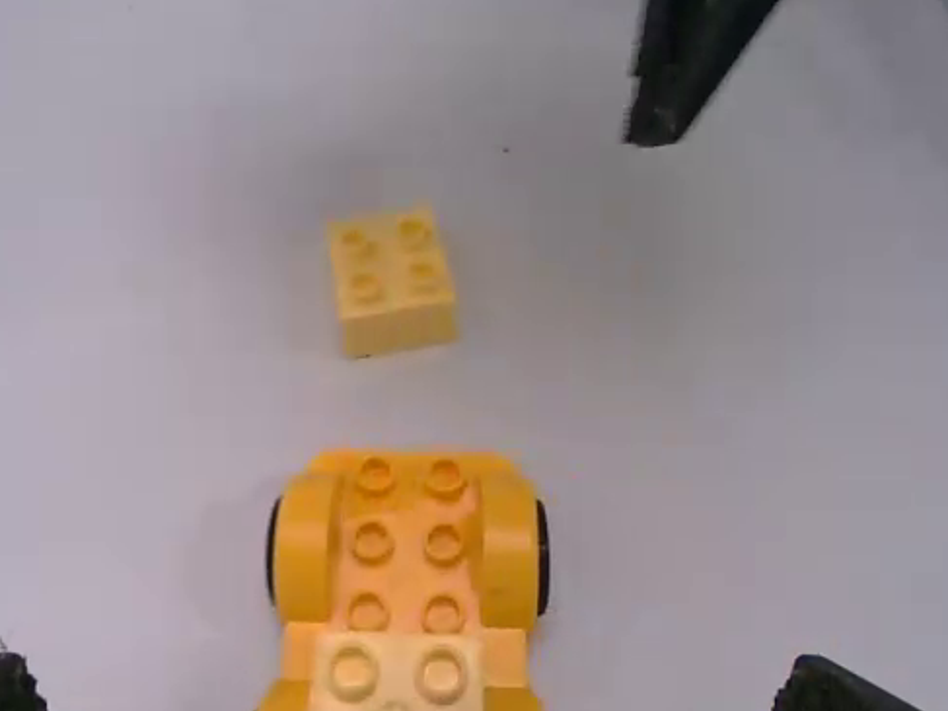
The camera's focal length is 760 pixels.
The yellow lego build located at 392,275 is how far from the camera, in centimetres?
Its depth is about 21.1 centimetres.
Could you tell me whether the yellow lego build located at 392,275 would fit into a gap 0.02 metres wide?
Nope
